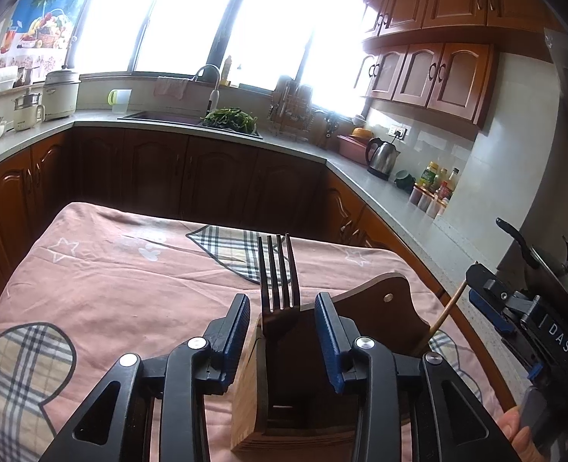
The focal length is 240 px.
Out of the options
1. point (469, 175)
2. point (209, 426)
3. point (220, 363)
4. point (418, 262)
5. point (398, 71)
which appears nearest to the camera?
point (220, 363)

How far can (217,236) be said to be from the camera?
0.414 m

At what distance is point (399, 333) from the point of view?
141mm

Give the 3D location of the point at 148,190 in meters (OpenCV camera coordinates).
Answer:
(-0.704, -0.217, 1.081)

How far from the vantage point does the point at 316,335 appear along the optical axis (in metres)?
0.135

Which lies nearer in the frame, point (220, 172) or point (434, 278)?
point (434, 278)

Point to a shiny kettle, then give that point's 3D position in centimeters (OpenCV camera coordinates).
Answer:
[383,158], at (58.7, -42.8, 126.4)

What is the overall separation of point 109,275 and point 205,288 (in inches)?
5.54

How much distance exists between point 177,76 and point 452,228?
1.923 metres

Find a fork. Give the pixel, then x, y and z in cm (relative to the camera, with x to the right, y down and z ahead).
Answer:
(281, 318), at (-0.1, 4.7, 12.3)

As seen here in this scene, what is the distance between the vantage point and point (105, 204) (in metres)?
1.038

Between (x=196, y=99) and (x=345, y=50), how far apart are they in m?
1.255

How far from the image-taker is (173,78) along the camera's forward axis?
3.980ft

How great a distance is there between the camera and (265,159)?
3.726 feet

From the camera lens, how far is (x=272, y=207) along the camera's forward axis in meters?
1.278

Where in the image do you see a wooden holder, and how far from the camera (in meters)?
(253, 402), 0.096 meters

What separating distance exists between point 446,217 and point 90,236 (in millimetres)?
1088

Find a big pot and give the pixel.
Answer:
(62, 95)

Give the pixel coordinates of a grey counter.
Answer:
[371, 183]

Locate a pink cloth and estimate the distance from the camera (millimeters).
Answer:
(119, 275), 262 millimeters

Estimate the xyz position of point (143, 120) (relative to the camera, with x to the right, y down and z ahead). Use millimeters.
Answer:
(-715, -575, 961)

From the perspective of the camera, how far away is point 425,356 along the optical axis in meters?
0.066
